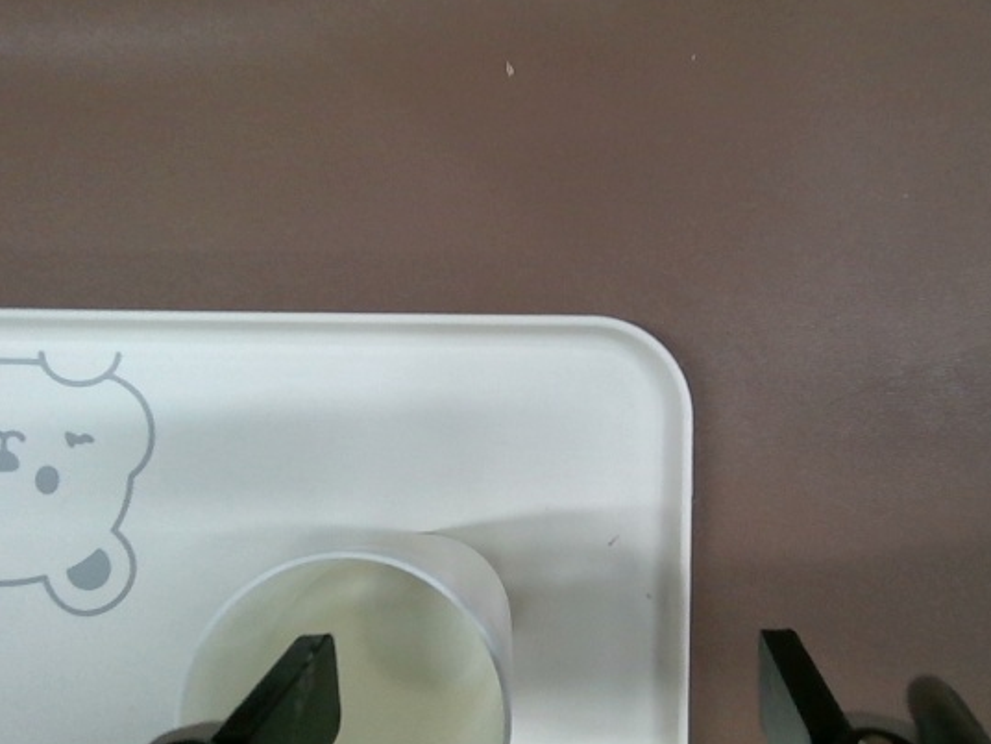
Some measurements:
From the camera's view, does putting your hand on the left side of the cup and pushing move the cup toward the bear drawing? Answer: No
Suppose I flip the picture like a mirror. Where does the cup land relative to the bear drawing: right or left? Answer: Left
